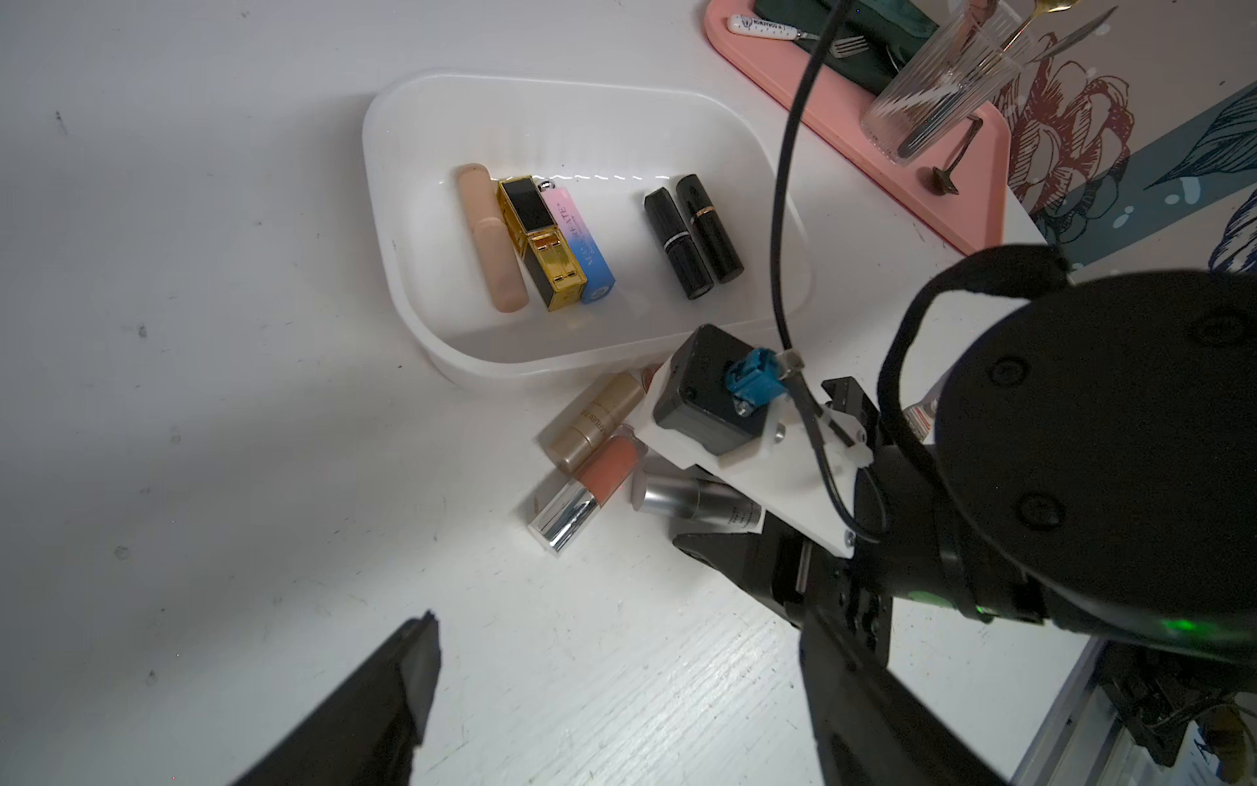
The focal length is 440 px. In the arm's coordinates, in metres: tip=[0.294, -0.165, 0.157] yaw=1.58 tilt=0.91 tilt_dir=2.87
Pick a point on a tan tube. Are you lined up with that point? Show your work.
Tan tube: at (478, 189)
Going straight down, the gripper lands at: (524, 602)
Error right in the image ≈ -0.047 m
Error up in the image ≈ 0.214 m
Image right, in the arm's axes = (cos(yaw), sin(yaw)) = (cos(1.58), sin(1.58)) = (-0.009, 1.000)
Image up, in the arm's axes = (-sin(yaw), cos(yaw)) = (-1.000, -0.009)
Move = error right · image right + error up · image up = -0.047 · (-0.009, 1.000) + 0.214 · (-1.000, -0.009) = (-0.214, -0.049) m
Target = tip + move = (0.294, -0.165) + (-0.214, -0.049) = (0.080, -0.214) m
Distance to move = √((-0.214)² + (-0.049)²) = 0.220 m
Lined up (within 0.02 m)? 0.220 ≥ 0.02, so no
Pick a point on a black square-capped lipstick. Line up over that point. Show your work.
Black square-capped lipstick: at (696, 203)
Going straight down, the gripper lands at: (524, 602)
Error right in the image ≈ 0.103 m
Error up in the image ≈ 0.249 m
Image right, in the arm's axes = (cos(yaw), sin(yaw)) = (cos(1.58), sin(1.58)) = (-0.009, 1.000)
Image up, in the arm's axes = (-sin(yaw), cos(yaw)) = (-1.000, -0.009)
Move = error right · image right + error up · image up = 0.103 · (-0.009, 1.000) + 0.249 · (-1.000, -0.009) = (-0.250, 0.101) m
Target = tip + move = (0.294, -0.165) + (-0.250, 0.101) = (0.044, -0.064) m
Distance to move = √((-0.250)² + 0.101²) = 0.270 m
Already lined up (within 0.02 m)? 0.270 ≥ 0.02, so no
